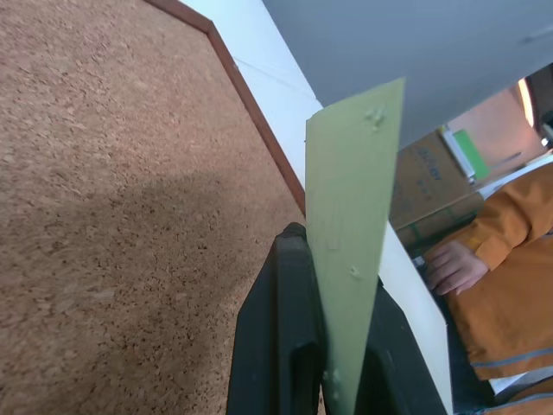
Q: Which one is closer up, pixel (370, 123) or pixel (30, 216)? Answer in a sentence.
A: I'd say pixel (370, 123).
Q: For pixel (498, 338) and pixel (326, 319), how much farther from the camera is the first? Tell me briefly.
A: Roughly 0.602 m.
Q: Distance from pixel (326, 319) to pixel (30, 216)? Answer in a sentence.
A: I get 0.084 m.
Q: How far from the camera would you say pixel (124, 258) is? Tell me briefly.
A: Around 0.109 m.
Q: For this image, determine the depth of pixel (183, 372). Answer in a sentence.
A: I'd say 0.106 m.
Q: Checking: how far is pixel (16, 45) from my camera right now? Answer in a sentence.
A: The depth is 0.116 m.
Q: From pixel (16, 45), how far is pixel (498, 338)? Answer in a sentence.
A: That's roughly 0.828 m.
